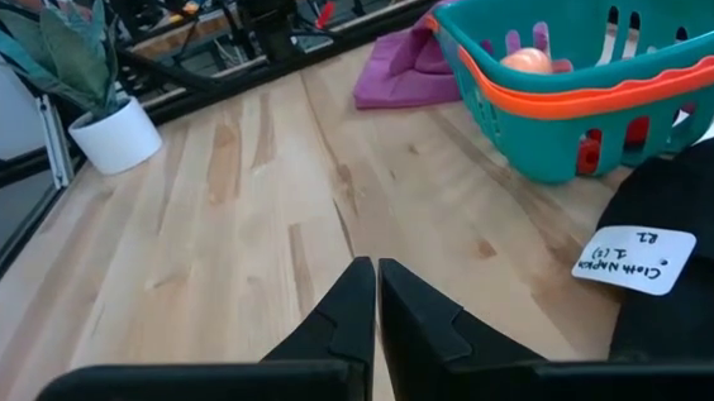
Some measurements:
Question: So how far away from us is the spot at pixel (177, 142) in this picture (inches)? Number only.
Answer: 23.6

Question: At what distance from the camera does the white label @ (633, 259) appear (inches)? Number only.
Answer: 8.1

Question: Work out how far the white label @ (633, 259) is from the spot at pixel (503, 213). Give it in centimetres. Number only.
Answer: 9.2

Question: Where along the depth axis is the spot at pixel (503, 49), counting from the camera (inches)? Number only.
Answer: 16.3

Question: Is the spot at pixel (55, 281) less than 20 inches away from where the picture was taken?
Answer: yes

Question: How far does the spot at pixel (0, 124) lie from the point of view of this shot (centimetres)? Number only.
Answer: 329.2

